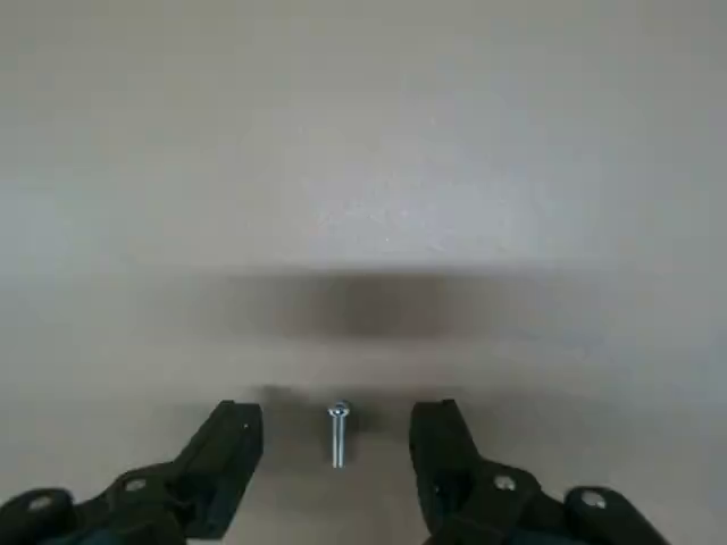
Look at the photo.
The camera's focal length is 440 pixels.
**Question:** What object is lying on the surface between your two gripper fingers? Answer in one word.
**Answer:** Screw

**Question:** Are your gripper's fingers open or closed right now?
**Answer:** They are open.

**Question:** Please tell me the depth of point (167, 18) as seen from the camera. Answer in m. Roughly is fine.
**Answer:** 0.19

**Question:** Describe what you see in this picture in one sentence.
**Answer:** A small silver screw lies on a plain, pale surface between two black gripper fingers, with soft shadows around them.

